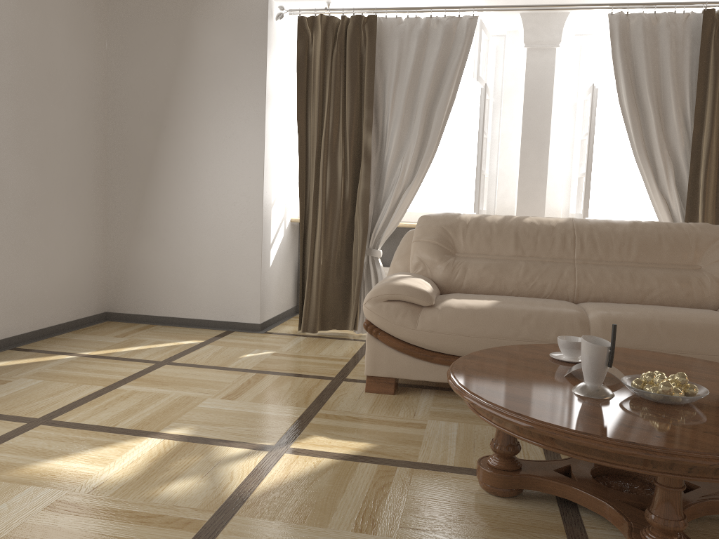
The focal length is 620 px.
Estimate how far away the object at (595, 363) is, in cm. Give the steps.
Endpoints: (602, 338), (592, 398)
Actual size ~ 17.7 cm
Apparent size = sqrt((602 - 592)**2 + (398 - 338)**2) = 61 px
Distance = focal length * actual size / apparent size = 620 * 17.7 / 61 = 179.9 cm
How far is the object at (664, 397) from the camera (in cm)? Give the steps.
Endpoints: (620, 379), (709, 394)
Actual size ~ 25.6 cm
Apparent size = sqrt((709 - 620)**2 + (394 - 379)**2) = 90 px
Distance = focal length * actual size / apparent size = 620 * 25.6 / 90 = 176.4 cm
